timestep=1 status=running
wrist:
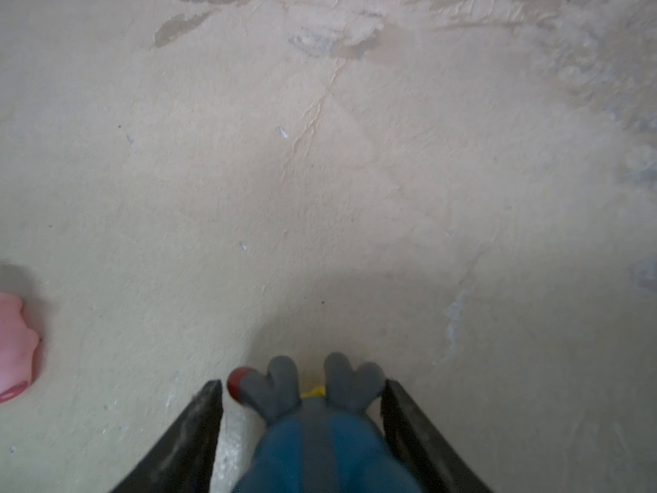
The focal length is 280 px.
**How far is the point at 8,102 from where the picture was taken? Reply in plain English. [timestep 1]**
The camera is separated from the point at 8,102 by 0.136 metres.

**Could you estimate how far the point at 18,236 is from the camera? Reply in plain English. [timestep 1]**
The z-distance from the camera to the point at 18,236 is 0.123 metres.

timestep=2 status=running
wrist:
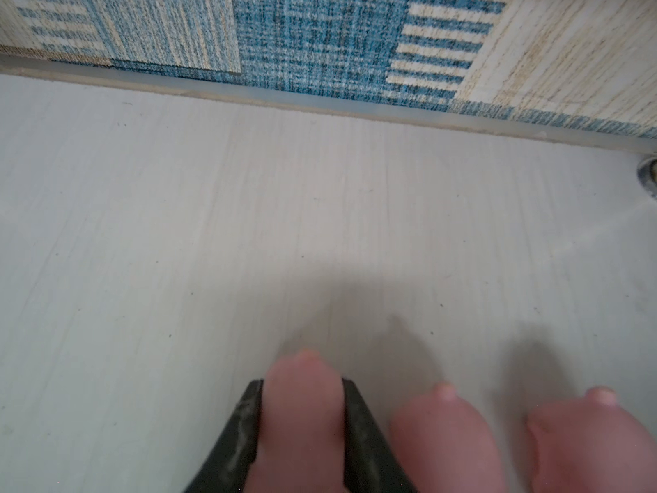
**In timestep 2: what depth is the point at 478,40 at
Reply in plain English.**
The z-distance from the camera to the point at 478,40 is 0.240 metres.

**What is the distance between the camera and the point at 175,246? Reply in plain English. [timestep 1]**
The camera sees the point at 175,246 at a depth of 0.121 metres.

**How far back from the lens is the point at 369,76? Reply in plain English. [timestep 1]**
From where the picture was taken, the point at 369,76 is about 0.132 metres away.

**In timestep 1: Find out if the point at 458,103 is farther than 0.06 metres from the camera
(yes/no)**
yes

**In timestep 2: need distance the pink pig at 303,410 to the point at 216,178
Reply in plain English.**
The segment joining the pink pig at 303,410 and the point at 216,178 has a length of 0.104 metres.

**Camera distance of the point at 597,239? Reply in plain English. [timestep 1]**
By my estimate, the point at 597,239 is 0.118 metres from the camera.

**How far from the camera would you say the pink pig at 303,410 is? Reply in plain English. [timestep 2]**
Seen from the camera, the pink pig at 303,410 lies at a depth of 0.082 metres.

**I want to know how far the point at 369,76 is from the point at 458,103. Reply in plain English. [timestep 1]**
The point at 369,76 and the point at 458,103 sit about 0.041 metres from each other.

